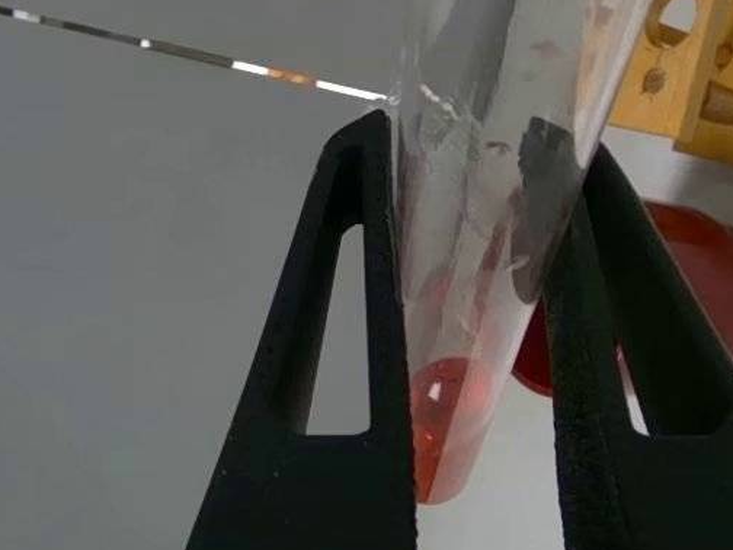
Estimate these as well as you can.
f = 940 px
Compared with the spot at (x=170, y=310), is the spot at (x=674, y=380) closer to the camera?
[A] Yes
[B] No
A
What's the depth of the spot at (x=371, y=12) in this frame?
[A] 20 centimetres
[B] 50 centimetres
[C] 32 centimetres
B
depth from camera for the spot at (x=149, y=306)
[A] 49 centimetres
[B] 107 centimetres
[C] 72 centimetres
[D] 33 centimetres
A
